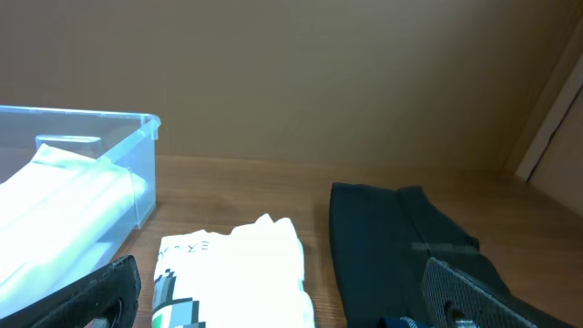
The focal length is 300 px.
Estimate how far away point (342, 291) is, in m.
0.304
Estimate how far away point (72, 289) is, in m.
0.068
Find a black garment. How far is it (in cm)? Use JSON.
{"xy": [389, 228], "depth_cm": 37.0}
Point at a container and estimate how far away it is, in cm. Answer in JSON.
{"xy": [110, 137], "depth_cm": 41.8}
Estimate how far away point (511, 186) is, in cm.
60.3
